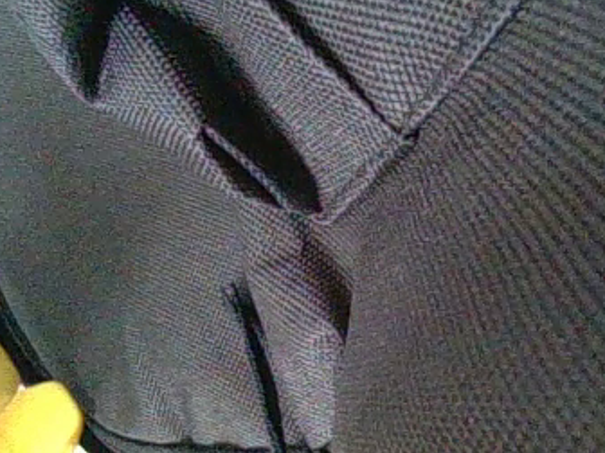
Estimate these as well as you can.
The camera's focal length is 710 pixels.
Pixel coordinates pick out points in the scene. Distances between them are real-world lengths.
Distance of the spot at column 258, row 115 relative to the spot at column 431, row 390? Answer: Somewhere around 55 millimetres.
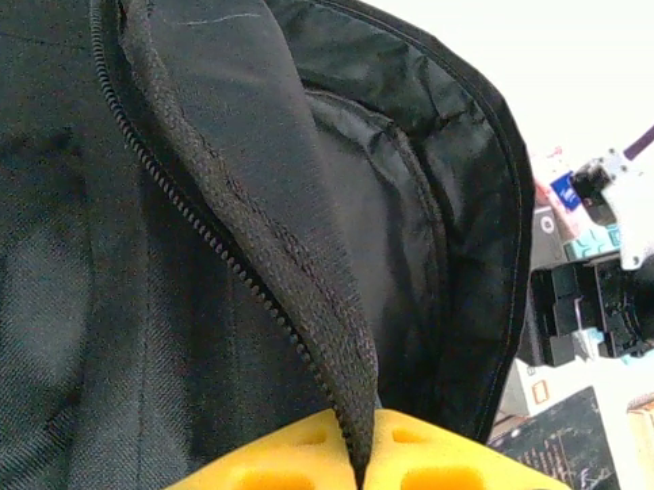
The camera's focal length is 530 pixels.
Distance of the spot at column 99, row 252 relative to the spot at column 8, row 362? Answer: Somewhere around 58 millimetres.
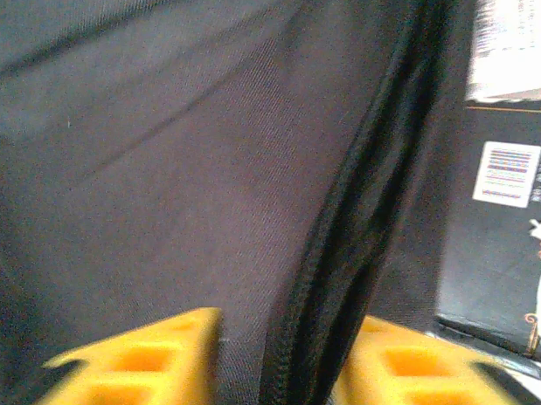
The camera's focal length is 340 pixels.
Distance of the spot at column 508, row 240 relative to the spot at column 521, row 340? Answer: Somewhere around 52 millimetres.
